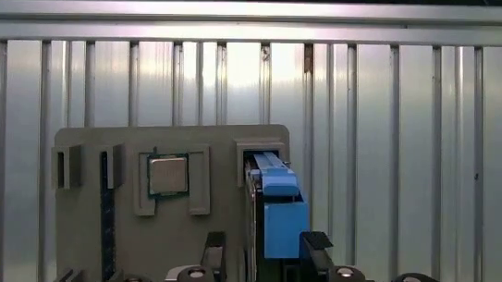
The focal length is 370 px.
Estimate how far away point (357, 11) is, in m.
0.338
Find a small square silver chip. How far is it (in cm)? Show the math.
Location: (170, 175)
Endpoints: (149, 175), (187, 175)
Span in the image = 187 - 149 = 38 px
Physical span: about 3.2 cm
Distance from the camera = focal length * physical span / span in the image = 370 * 3.2 / 38 = 31.2 cm
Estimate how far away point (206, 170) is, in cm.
31.5
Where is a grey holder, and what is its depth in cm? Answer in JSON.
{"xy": [87, 251], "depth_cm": 32.0}
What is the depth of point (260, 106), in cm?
33.7
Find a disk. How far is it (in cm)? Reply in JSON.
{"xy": [279, 204], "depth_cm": 17.7}
